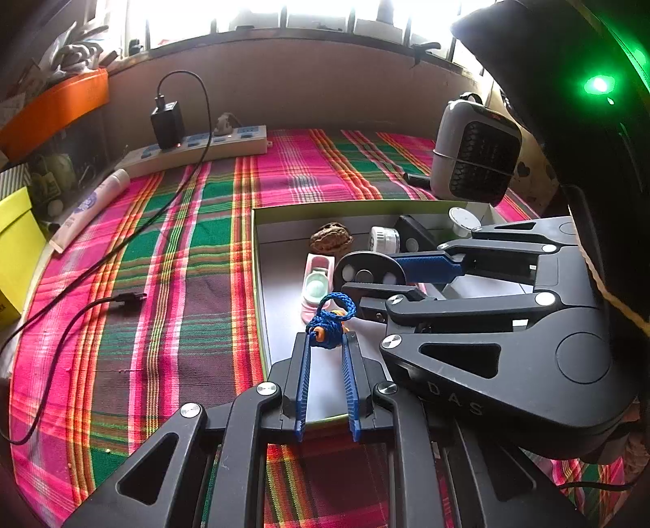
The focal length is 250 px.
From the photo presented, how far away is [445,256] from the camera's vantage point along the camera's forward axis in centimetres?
12.1

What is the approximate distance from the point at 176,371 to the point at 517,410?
0.16m

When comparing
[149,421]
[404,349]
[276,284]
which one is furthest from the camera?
[276,284]

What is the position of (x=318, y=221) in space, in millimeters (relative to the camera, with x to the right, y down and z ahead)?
(-5, -42, 193)

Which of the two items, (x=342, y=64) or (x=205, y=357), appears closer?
(x=205, y=357)

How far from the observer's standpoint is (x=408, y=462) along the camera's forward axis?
0.155 ft

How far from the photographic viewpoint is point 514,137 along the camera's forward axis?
0.20m

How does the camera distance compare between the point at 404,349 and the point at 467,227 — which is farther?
the point at 467,227

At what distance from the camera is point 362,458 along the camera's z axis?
0.343ft

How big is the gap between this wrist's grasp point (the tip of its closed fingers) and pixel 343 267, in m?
0.05

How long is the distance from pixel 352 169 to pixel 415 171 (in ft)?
0.34

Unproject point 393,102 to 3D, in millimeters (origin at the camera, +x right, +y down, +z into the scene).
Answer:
(154, -394, 455)

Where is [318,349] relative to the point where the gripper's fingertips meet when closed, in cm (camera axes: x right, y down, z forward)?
(-0.4, 0.9, 1.4)

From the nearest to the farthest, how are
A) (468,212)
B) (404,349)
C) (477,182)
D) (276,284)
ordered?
1. (404,349)
2. (276,284)
3. (468,212)
4. (477,182)

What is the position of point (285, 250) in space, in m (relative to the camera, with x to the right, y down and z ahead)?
(-0.031, -0.020, 0.194)

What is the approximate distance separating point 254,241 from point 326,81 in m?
0.45

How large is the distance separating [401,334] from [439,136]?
257 mm

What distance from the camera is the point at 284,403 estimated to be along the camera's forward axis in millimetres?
74

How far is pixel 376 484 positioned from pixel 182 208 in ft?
0.94

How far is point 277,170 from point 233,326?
21.7cm

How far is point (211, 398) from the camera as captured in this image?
0.12 m

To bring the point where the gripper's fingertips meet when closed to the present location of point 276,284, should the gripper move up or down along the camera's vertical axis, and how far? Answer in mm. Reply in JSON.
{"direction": "up", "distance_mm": 28}

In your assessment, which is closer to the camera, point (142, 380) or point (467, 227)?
point (142, 380)

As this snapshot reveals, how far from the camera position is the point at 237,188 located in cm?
25.5

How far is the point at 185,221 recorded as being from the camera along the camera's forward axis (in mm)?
214

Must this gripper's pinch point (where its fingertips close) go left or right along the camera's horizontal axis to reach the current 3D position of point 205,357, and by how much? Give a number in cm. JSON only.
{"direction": "left", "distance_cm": 7.2}

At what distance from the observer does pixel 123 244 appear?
0.19 metres
